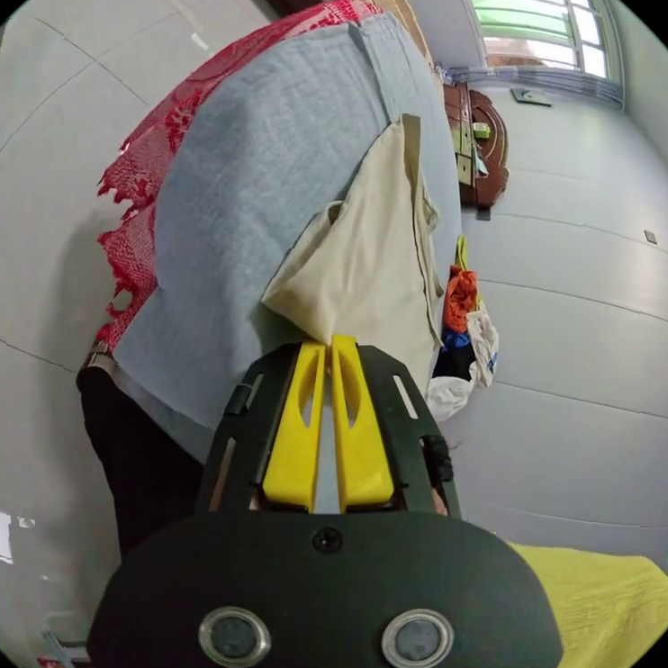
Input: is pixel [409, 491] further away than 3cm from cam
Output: Yes
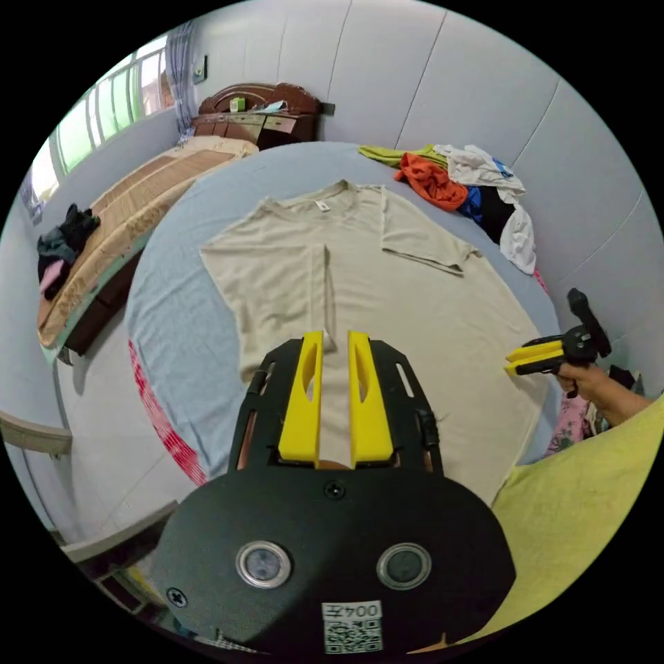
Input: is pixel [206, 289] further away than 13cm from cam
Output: Yes
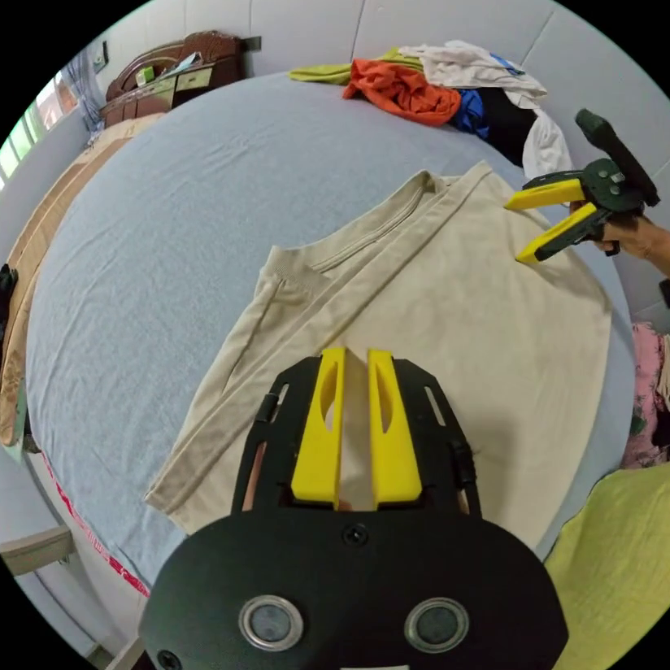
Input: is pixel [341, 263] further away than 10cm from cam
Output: Yes
